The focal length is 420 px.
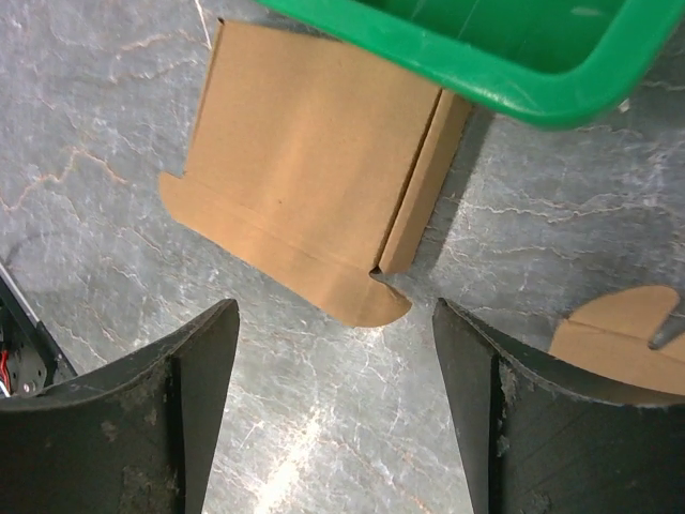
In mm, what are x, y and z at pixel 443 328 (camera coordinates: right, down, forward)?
(34, 23, 138)

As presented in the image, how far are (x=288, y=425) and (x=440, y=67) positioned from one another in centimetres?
19.9

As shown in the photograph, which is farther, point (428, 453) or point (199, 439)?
point (428, 453)

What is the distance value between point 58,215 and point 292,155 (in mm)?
286

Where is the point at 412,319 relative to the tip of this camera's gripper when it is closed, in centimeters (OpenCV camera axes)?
(3.5, 1.0, 4.1)

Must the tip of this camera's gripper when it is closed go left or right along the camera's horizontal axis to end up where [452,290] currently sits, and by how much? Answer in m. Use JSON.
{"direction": "right", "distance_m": 0.050}

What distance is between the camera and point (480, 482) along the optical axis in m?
0.10

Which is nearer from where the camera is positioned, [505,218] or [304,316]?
[505,218]

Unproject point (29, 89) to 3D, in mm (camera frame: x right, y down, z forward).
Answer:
(-283, -153, 376)

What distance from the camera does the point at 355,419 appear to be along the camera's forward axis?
0.691 ft

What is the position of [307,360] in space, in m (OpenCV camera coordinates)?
(-0.018, 0.055, 0.225)

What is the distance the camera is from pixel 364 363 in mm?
206

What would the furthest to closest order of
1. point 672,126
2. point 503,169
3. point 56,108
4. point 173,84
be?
point 56,108, point 173,84, point 503,169, point 672,126

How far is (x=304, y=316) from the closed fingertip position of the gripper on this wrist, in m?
0.08

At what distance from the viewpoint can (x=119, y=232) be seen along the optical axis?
0.31 metres

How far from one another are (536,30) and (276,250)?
13.6cm

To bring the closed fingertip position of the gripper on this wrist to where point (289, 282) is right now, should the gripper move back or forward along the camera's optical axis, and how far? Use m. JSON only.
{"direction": "forward", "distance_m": 0.041}

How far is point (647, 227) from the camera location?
0.14 m

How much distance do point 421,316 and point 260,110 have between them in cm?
12.0

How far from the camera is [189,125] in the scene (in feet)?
0.86

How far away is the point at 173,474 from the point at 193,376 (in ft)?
0.07

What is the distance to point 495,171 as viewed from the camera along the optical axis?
0.17 m

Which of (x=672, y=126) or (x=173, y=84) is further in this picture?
(x=173, y=84)

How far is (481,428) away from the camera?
10.3 cm

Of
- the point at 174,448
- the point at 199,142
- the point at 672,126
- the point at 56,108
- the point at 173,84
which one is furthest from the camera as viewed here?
the point at 56,108

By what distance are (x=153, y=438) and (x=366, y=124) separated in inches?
5.16

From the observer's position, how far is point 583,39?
0.472 ft
